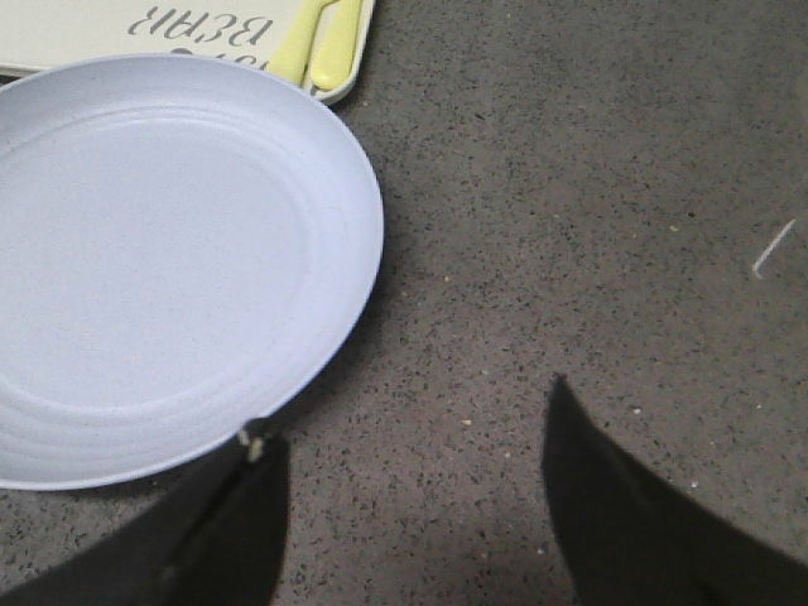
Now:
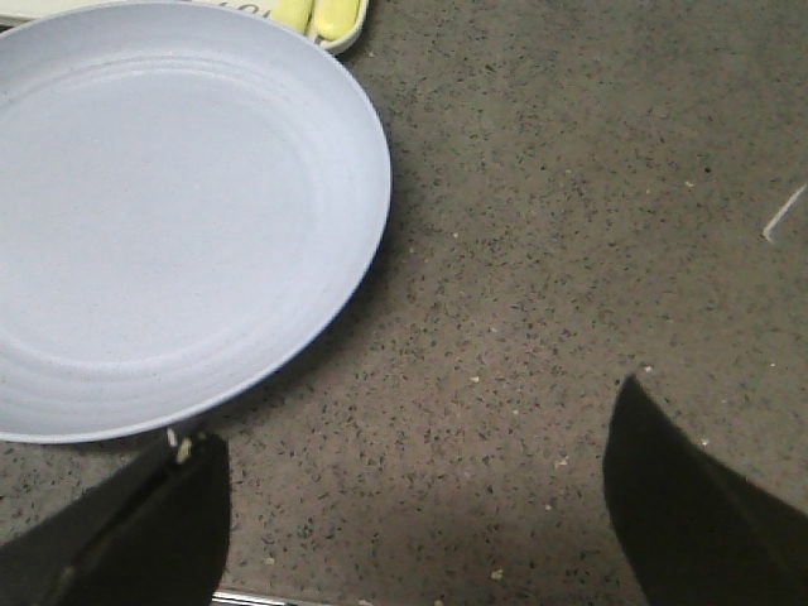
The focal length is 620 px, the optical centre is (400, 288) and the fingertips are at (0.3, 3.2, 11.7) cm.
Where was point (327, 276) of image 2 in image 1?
[321, 320]
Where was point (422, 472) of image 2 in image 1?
[414, 517]
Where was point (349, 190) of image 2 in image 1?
[343, 235]
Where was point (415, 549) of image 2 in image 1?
[408, 595]
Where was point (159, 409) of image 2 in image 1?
[154, 455]
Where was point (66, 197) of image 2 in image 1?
[65, 244]
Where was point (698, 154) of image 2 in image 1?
[682, 199]
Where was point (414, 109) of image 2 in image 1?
[407, 156]
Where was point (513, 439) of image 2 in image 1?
[505, 483]
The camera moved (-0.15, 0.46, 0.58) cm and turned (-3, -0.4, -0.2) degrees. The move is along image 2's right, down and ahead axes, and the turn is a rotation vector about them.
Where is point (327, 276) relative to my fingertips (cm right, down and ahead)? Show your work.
Match in image 1: (321, 320)
Lens distortion: small
Without the rotation = (321, 320) rotated by (3, 0.4, 0.2) degrees = (325, 287)
Shift in y = 287 - 276 = 11 px
Pixels from centre = 287 - 288 = -1 px
Depth = (focal length × move down - pixels from centre × move ahead) / shift = (620 × 0.46 - (-1) × 0.58) / 11 = (285.2 - (-0.58)) / 11 = 285.78 / 11 = 26.0 cm
Right of the camera = (x - centre x) × depth / focal length = (327 - 400) × 26.0 / 620 = -3.1 cm
Down from the camera = (y - centre y) × depth / focal length = (276 - 288) × 26.0 / 620 = -0.5 cm
From the fingertips = (right, down, depth) - fingertips = (-3.1, -0.5, 26.0) - (0.3, 3.2, 11.7) = (-3.4, -3.7, 14.3) cm
Would the fingertips close on that exact spot? no
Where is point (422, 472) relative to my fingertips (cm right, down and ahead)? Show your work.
Match in image 1: (414, 517)
Lens distortion: small
Without the rotation = (414, 517) rotated by (3, 0.4, 0.2) degrees = (417, 481)
Shift in y = 481 - 472 = 9 px, too small to triangulate
Estimated depth ≈ 23.3 cm
Right of the camera = (x - centre x) × depth / focal length = (422 - 400) × 23.3 / 620 = 0.8 cm
Down from the camera = (y - centre y) × depth / focal length = (472 - 288) × 23.3 / 620 = 6.9 cm
From the fingertips = (right, down, depth) - fingertips = (0.8, 6.9, 23.3) - (0.3, 3.2, 11.7) = (0.5, 3.7, 11.6) cm
Would the fingertips close on that exact spot? no
